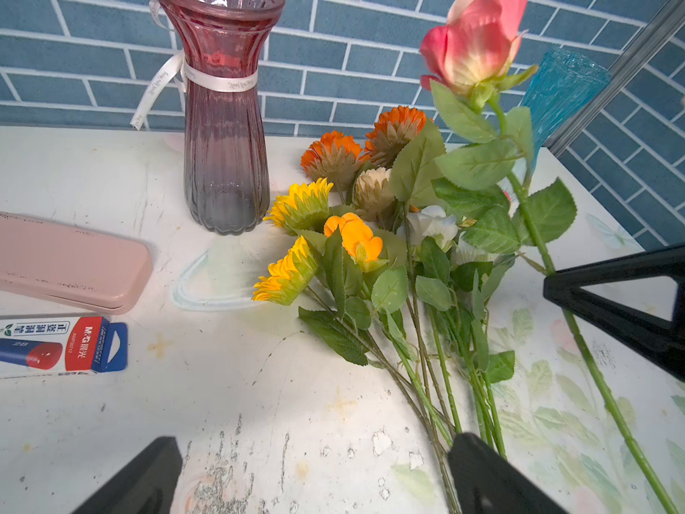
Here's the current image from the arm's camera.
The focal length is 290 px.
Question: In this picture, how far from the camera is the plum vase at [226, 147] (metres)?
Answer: About 0.276 metres from the camera.

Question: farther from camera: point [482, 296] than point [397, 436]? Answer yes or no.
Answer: Yes.

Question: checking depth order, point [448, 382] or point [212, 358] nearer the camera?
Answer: It looks like point [212, 358] is nearer.

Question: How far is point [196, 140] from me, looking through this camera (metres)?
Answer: Roughly 0.273 metres from the viewpoint.

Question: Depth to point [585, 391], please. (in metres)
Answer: The camera is 0.369 metres from point [585, 391].

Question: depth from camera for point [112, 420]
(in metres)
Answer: Approximately 0.212 metres.

